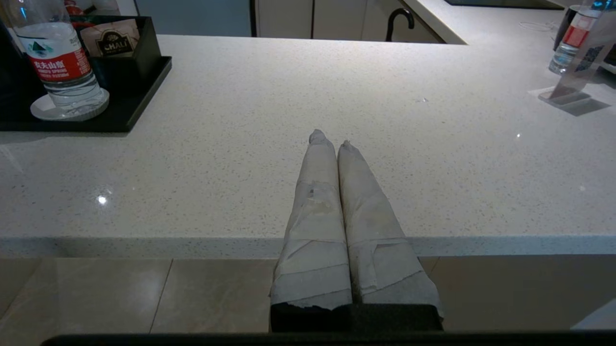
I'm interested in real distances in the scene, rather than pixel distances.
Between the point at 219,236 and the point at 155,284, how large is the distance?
1.067 m

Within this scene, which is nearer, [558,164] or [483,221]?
[483,221]

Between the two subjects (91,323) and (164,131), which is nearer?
(164,131)

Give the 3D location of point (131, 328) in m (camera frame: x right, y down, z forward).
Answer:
(-0.628, 0.537, 1.068)

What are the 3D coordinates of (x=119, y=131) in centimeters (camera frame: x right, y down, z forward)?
(-27.9, -6.3, 44.5)

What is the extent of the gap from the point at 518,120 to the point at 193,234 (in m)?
0.541

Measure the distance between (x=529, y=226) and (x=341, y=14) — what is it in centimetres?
172.1

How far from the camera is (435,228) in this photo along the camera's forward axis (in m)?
0.348

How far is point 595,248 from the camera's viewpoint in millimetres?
364

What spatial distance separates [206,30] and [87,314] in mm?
1458

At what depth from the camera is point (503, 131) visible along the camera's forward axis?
49.9 centimetres

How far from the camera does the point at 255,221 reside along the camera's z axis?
0.341 metres

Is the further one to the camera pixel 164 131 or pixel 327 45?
pixel 327 45

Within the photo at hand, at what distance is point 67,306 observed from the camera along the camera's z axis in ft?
3.648

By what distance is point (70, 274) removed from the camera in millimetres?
1194

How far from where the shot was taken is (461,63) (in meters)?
0.694

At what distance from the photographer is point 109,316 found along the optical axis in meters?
1.094
